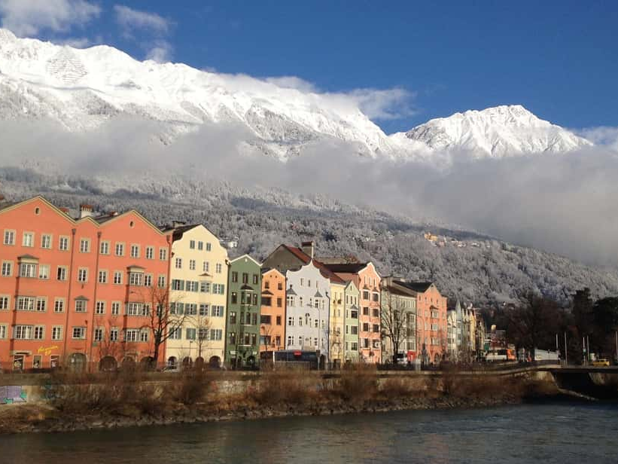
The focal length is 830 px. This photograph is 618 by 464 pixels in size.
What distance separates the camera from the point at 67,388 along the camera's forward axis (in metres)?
64.4

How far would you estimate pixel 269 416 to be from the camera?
7460 cm

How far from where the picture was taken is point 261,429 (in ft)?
214

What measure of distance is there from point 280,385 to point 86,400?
20852mm

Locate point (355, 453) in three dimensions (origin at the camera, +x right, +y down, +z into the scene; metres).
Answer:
(3.06, 14.49, 54.19)

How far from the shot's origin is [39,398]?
209 ft

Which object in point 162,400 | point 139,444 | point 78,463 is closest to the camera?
point 78,463

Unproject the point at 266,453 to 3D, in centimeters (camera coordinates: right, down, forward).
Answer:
(-273, 1410, 5262)

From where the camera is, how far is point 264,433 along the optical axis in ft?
206

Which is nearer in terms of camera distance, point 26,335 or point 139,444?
point 139,444

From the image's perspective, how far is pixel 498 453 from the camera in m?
55.9

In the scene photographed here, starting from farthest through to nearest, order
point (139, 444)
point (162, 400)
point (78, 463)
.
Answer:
point (162, 400) → point (139, 444) → point (78, 463)

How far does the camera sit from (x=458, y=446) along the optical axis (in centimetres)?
5862

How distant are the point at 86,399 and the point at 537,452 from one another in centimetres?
3420

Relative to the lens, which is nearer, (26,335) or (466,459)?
(466,459)

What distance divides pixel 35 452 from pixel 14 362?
97.8 ft

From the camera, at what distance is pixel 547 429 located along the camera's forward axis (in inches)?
2815

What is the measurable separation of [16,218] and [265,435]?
35085 mm

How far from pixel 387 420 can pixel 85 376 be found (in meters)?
27.5

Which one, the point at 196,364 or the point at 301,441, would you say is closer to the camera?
the point at 301,441

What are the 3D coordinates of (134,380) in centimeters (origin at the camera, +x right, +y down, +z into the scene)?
(-1431, 1212, 6788)

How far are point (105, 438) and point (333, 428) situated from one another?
18977 mm

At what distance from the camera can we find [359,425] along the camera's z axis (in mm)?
70776
